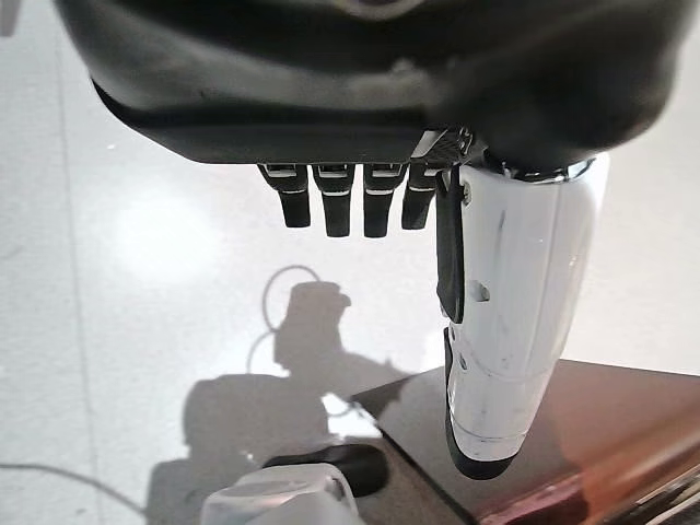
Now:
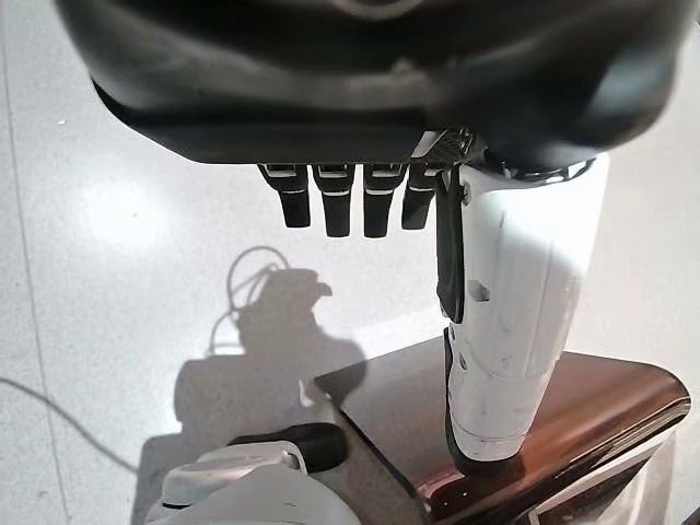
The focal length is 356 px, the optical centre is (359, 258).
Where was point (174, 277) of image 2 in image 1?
[212, 292]
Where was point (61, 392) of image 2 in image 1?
[103, 407]
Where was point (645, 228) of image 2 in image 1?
out of view
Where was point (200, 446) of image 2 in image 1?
[236, 467]
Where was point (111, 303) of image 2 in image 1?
[152, 318]
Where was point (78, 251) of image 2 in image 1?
[123, 267]
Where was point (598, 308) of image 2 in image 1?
[656, 324]
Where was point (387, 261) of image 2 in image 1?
[424, 275]
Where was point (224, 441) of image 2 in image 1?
[260, 462]
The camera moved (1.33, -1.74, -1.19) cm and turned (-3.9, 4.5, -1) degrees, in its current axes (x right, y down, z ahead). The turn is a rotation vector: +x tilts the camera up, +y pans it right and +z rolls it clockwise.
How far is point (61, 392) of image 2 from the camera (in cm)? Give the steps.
Match in image 1: (103, 407)
Lens distortion: small
With the camera's turn undone = (103, 407) rotated by (3.9, -4.5, 1) degrees = (63, 383)
Disparity in y = 383 - 392 = -9 px, too small to triangulate
Depth by eye ~ 47.5 cm
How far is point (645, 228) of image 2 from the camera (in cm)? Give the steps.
Match in image 1: out of view, so can't triangulate
Depth by eye ~ 80.6 cm
